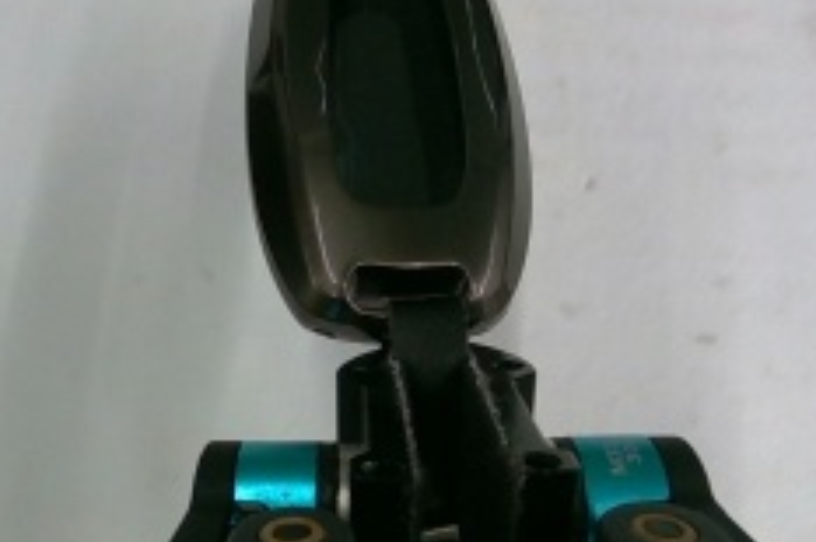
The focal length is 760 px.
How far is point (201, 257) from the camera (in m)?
0.164
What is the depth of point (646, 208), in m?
0.178
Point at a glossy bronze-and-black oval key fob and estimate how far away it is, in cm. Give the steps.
Location: (383, 96)
Edge pixels: (250, 152), (527, 152)
Apparent size = 527 − 250 = 277 px
True size ≈ 3.9 cm
Distance = focal length × true size / apparent size = 760 × 3.9 / 277 = 10.7 cm
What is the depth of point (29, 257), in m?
0.161
